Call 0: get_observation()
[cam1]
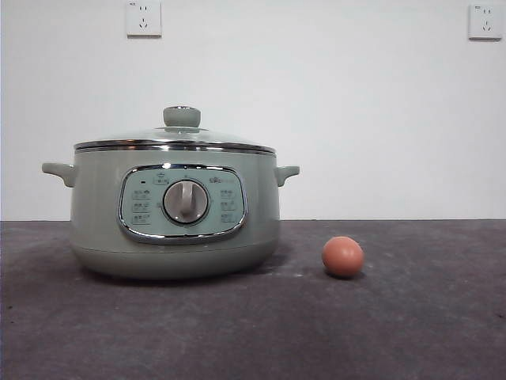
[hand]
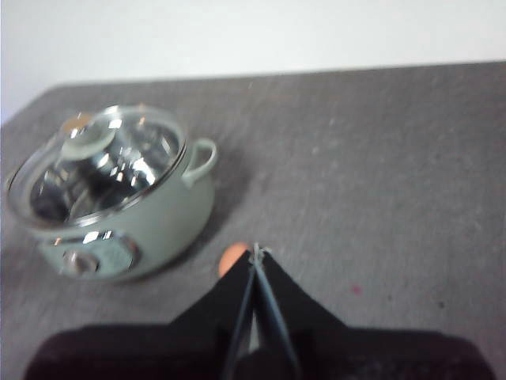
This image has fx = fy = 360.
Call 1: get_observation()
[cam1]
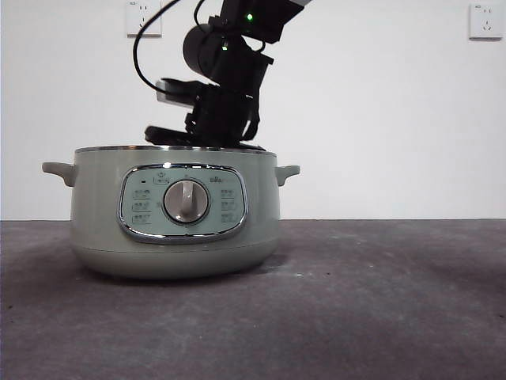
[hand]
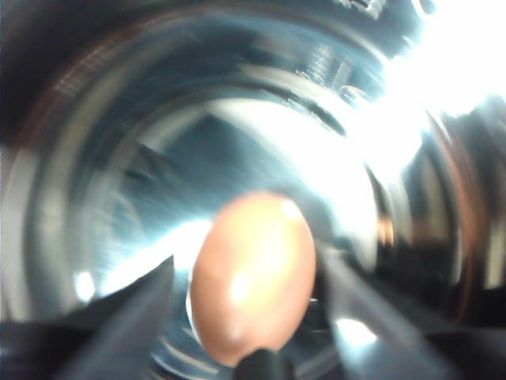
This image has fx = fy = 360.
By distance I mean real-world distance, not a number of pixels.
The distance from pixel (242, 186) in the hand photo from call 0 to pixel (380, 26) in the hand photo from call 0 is 414 millimetres.
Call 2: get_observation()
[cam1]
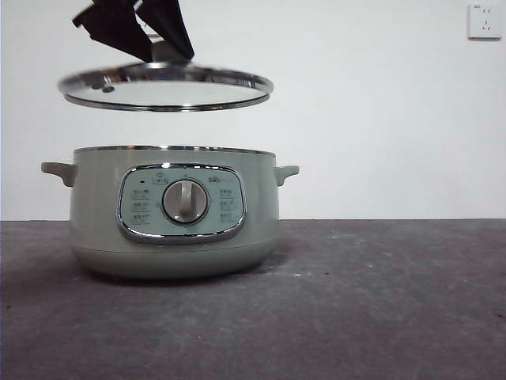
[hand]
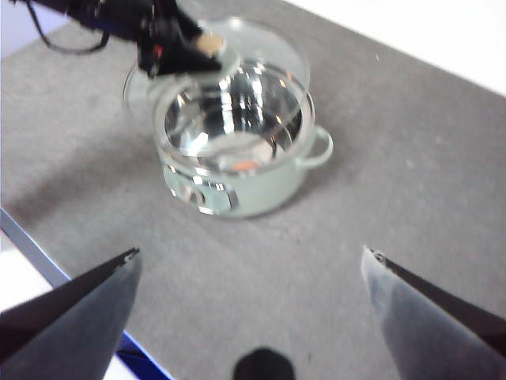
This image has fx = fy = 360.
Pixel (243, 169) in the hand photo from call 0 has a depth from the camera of 597 millimetres.
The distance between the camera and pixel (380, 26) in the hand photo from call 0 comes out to 681 millimetres.
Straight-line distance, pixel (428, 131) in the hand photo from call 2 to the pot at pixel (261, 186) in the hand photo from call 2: 373 millimetres.
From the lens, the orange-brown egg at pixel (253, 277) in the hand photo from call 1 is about 128 millimetres away.
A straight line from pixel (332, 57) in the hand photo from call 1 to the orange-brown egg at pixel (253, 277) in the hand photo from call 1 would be 91 millimetres long.
